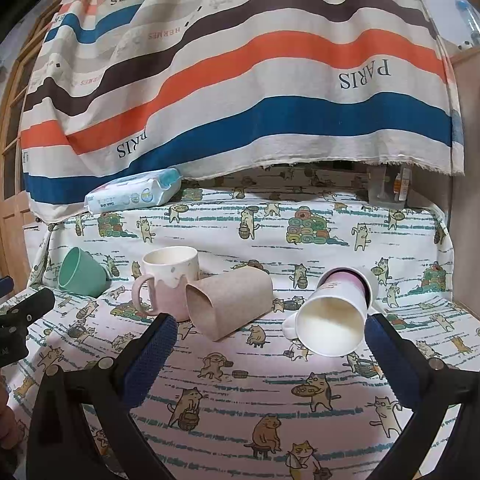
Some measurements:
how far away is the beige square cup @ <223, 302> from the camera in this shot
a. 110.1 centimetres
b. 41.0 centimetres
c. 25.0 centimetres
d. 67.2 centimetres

c. 25.0 centimetres

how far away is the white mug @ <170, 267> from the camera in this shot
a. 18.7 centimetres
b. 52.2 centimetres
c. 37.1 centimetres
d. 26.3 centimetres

d. 26.3 centimetres

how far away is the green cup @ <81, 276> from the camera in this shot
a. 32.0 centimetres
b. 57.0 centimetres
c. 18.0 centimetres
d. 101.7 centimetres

a. 32.0 centimetres

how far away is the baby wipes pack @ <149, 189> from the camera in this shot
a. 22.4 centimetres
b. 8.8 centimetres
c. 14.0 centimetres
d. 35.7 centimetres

d. 35.7 centimetres

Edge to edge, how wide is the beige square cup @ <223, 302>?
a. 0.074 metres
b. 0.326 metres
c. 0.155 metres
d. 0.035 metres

a. 0.074 metres

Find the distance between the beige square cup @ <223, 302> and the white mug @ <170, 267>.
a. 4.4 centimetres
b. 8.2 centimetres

b. 8.2 centimetres

